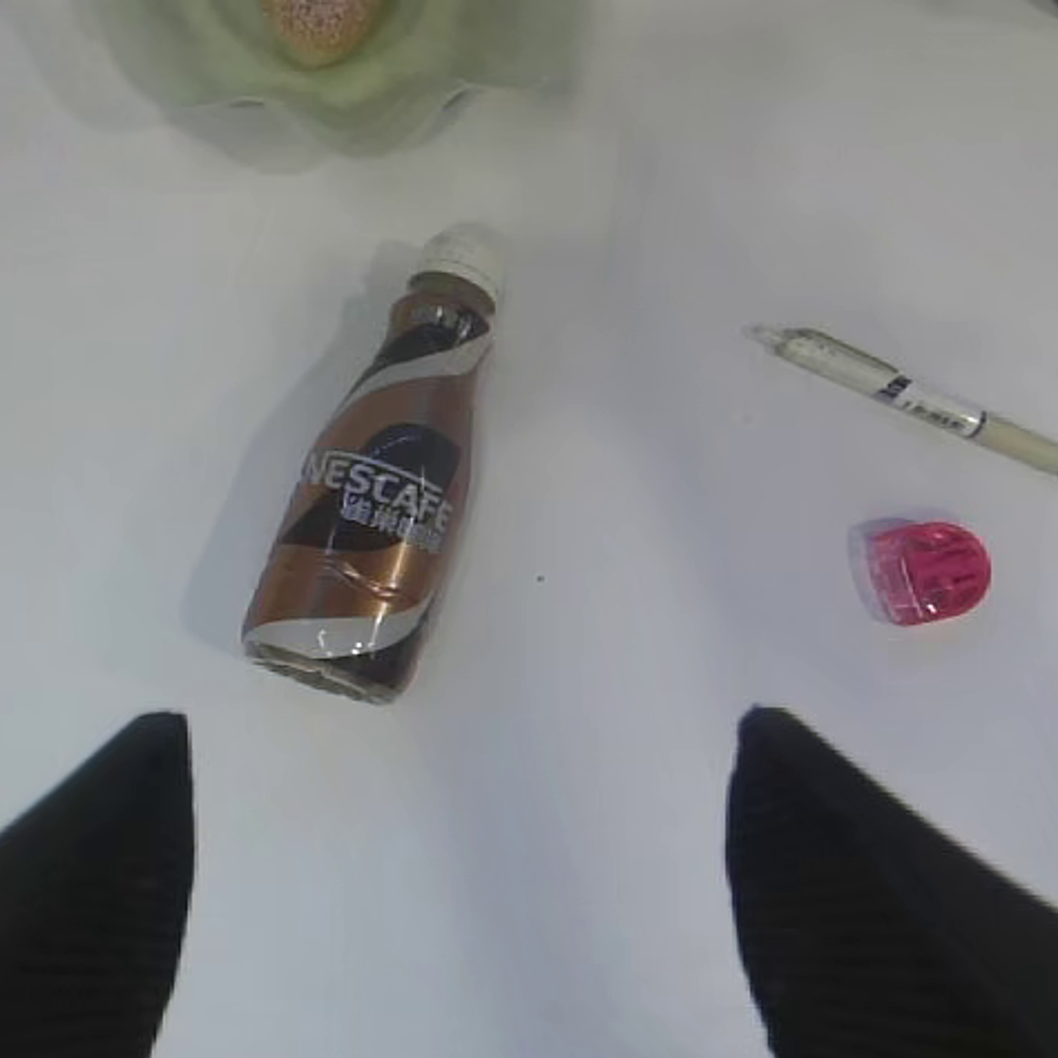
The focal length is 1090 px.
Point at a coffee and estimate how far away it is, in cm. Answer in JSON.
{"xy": [382, 492], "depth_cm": 35.0}
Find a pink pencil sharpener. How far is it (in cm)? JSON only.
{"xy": [927, 570], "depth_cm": 41.8}
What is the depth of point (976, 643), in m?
0.43
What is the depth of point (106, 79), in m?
0.43
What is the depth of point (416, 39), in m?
0.45
